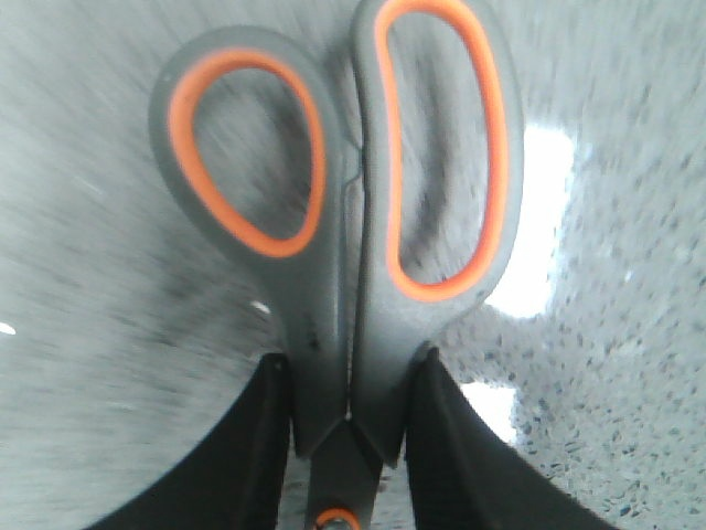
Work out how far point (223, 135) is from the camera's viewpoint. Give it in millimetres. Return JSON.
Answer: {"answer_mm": 166}
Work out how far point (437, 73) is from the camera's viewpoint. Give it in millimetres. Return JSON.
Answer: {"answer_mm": 160}
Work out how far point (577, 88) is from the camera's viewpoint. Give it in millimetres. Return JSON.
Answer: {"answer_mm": 158}
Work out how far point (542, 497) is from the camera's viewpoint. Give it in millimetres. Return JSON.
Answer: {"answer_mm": 69}
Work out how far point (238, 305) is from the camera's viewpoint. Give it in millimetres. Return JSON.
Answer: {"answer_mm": 170}
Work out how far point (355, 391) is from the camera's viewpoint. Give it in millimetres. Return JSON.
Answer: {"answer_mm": 108}
